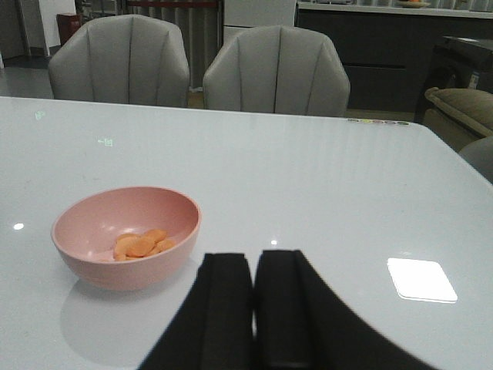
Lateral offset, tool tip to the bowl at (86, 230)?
Roughly 15.8 centimeters left.
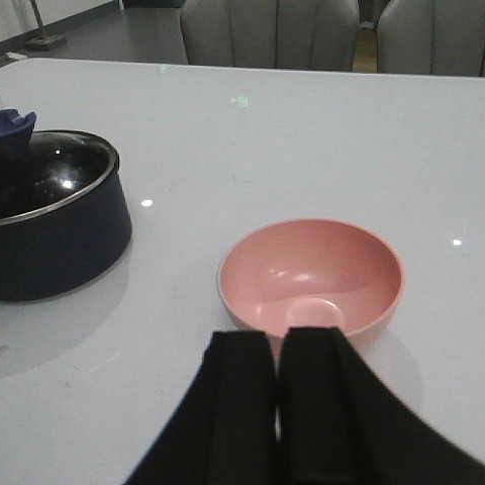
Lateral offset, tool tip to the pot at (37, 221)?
Roughly 18.1 centimeters left.
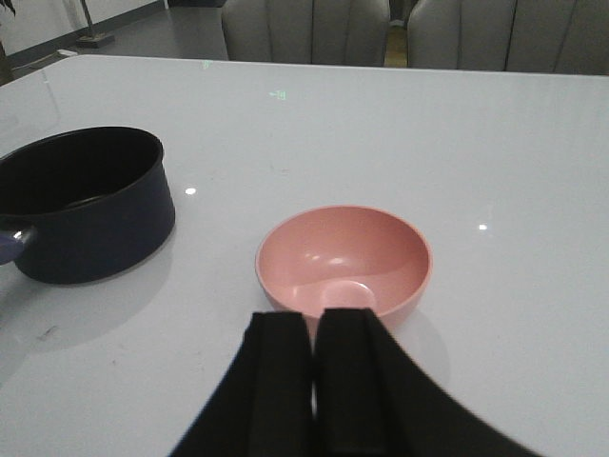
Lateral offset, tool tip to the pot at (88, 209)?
Roughly 18.0 centimeters left.
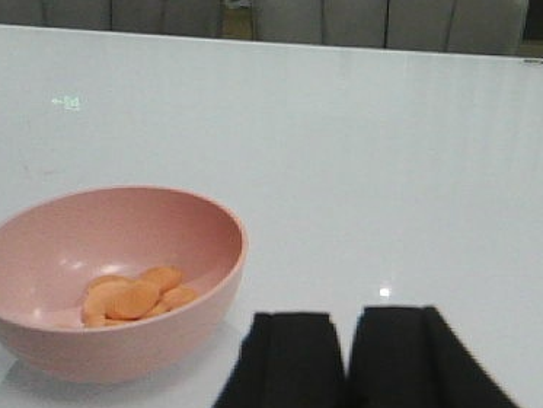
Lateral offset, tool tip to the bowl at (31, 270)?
Roughly 15.8 centimeters left.
